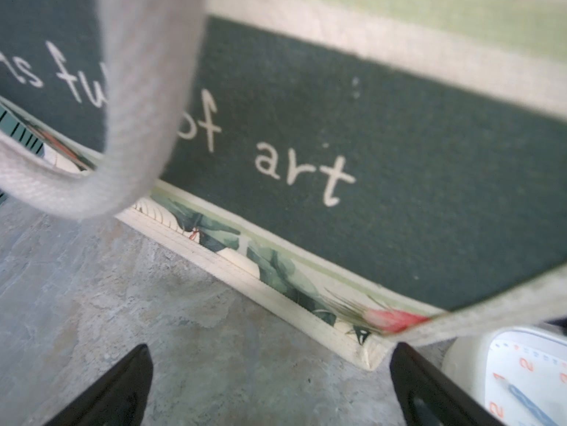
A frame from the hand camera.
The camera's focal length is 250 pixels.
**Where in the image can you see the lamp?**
I don't see the lamp anywhere in the frame.

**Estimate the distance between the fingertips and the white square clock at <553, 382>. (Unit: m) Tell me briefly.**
0.141m, roughly.

